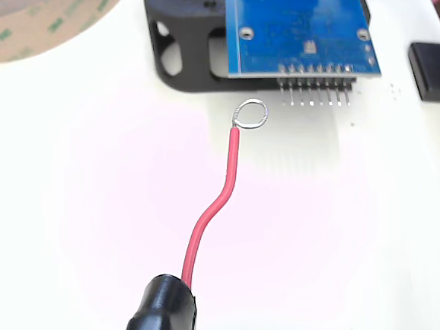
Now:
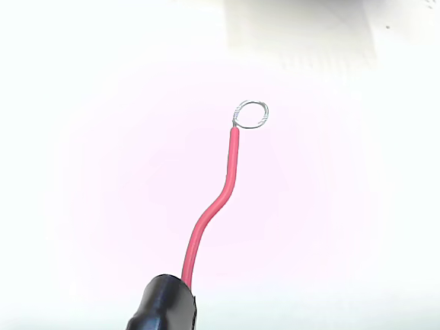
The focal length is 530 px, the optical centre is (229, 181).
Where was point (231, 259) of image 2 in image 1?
[212, 328]
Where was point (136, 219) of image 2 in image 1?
[135, 297]
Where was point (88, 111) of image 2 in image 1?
[93, 205]
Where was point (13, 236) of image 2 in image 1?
[36, 309]
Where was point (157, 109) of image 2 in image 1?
[149, 203]
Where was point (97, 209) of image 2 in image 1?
[104, 289]
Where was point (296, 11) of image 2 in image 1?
[268, 106]
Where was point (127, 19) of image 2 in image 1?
[122, 119]
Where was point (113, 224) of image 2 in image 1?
[117, 300]
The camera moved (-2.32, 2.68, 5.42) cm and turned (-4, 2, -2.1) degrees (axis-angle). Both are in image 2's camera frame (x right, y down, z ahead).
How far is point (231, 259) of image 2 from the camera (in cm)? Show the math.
Match in image 1: (212, 328)
Lens distortion: too large to triangulate
Estimated depth ≈ 23.7 cm
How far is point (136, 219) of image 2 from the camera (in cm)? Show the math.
Match in image 1: (135, 297)
Lens distortion: too large to triangulate
Estimated depth ≈ 24.4 cm
